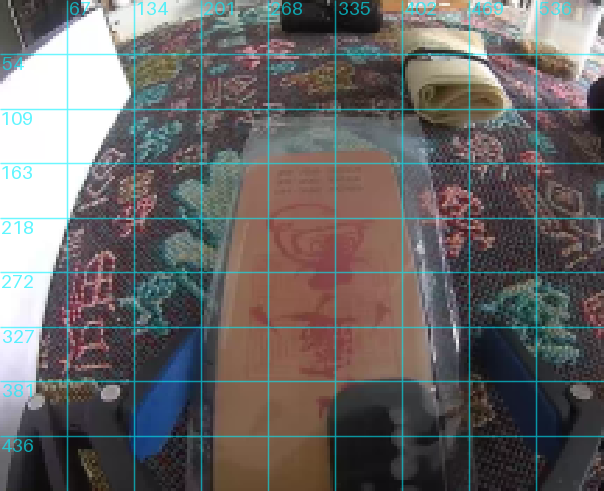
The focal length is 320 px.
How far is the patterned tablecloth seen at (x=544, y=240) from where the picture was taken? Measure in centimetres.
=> I'd say 12.0cm.
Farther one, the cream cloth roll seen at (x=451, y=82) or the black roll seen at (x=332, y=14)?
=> The black roll lies farther out.
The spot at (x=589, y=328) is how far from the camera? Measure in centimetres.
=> Depth: 9.1cm.
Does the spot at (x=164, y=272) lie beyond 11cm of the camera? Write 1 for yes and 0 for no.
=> 1
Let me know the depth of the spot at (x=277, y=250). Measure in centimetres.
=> 11.9cm, roughly.
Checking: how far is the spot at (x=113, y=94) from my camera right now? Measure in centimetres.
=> Roughly 21.7cm from the viewpoint.
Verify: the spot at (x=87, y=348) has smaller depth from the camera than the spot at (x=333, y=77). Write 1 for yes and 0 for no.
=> 1
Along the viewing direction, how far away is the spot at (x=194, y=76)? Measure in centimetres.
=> It's 24.7cm away.
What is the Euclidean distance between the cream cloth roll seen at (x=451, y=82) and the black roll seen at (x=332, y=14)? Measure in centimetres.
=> Best guess: 18.5cm.
